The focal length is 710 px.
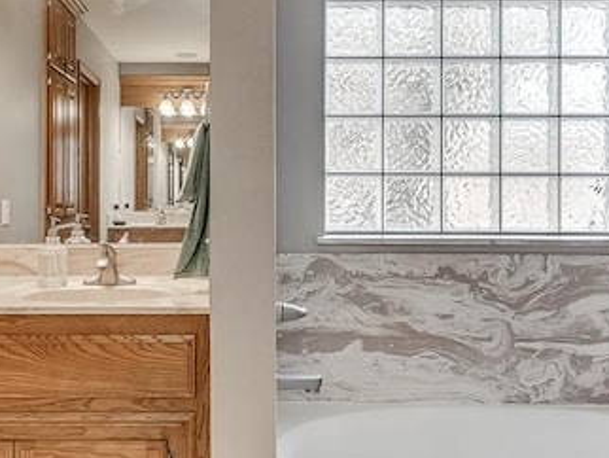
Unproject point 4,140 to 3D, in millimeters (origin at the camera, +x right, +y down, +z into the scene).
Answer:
(-1018, -297, 2274)

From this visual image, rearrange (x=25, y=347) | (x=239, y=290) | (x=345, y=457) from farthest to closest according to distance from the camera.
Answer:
1. (x=345, y=457)
2. (x=25, y=347)
3. (x=239, y=290)

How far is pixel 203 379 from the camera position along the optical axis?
1695 millimetres

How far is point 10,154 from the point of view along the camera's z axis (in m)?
2.28

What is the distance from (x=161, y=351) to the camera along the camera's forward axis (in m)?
1.67

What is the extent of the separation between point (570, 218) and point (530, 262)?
0.27 meters

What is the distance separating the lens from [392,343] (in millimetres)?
2356

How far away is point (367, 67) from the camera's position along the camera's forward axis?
243 cm

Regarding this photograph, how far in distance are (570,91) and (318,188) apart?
3.04ft

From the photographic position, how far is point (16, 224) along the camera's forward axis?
2260 millimetres

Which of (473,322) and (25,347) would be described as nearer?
(25,347)

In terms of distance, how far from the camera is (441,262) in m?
2.35

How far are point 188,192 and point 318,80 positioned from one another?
1.89ft

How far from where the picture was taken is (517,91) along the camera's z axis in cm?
248

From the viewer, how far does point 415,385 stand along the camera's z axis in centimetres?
238

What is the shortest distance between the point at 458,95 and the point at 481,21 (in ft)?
0.86

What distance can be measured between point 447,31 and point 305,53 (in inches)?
20.7

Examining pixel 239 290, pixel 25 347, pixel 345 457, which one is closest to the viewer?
pixel 239 290

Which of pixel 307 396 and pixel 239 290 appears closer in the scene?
pixel 239 290

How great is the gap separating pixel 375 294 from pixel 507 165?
2.12 feet

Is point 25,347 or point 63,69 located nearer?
point 25,347

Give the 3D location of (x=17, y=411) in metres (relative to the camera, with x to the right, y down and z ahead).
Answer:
(-0.68, 0.44, 1.64)

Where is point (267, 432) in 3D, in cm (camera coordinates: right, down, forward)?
(-7, 37, 132)
